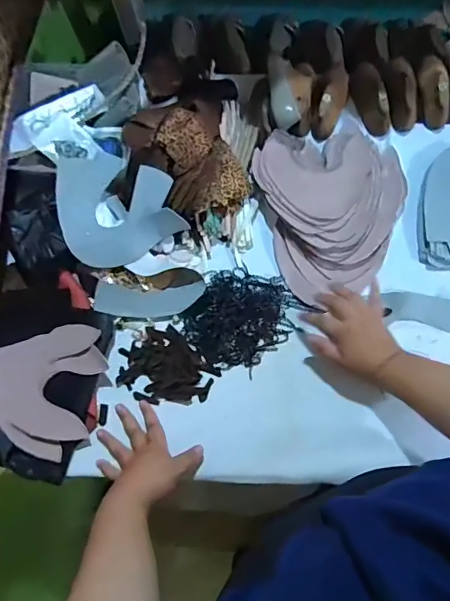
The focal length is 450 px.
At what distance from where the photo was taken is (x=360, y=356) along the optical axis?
1.903ft

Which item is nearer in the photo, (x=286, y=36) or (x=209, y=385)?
(x=209, y=385)

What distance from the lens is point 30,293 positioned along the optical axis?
72.6cm

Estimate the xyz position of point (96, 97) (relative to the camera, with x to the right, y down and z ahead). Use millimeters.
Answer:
(-204, -321, 781)

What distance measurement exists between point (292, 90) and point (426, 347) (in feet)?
1.43

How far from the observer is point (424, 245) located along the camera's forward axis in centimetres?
68.9

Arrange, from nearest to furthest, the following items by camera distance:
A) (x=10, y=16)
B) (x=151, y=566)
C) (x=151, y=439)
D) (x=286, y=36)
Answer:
(x=151, y=566)
(x=151, y=439)
(x=10, y=16)
(x=286, y=36)

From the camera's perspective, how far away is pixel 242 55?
91.2 cm

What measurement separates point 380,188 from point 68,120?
497 mm

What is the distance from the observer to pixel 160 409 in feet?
2.11

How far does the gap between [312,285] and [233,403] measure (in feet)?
0.71

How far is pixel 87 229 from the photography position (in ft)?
2.27

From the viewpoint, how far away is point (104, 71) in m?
0.77

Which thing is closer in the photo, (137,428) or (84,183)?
(137,428)

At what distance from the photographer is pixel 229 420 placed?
2.077ft

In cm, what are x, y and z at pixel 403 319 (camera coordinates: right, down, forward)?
(27.2, 3.2, 66.9)

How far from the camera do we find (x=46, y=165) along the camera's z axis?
2.564ft

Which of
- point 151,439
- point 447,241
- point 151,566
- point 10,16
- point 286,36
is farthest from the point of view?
point 286,36

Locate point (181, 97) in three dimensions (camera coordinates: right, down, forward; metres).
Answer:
(-0.070, -0.337, 0.814)

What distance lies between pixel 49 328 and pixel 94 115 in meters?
0.35

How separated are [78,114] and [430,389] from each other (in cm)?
66.2

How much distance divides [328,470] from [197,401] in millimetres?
208

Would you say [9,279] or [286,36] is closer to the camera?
[9,279]
